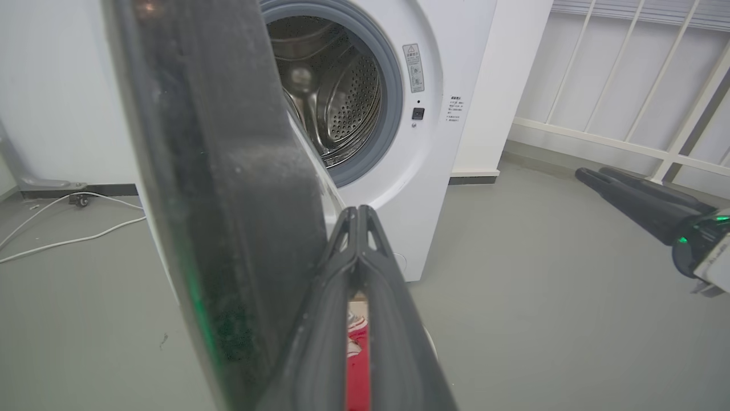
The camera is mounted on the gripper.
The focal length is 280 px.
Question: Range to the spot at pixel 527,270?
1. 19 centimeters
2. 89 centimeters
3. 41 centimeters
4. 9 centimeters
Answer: 2

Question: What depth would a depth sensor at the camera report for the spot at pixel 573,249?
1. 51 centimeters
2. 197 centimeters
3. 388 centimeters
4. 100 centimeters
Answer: 4

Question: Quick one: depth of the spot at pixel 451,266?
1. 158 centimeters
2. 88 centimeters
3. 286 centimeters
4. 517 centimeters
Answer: 2

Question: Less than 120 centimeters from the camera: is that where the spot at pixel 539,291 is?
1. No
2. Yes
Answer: 2

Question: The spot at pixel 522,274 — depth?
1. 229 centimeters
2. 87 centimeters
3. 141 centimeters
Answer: 2

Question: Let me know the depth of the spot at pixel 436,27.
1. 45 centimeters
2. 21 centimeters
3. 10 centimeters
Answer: 1

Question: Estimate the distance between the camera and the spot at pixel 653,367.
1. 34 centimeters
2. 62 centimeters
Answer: 2

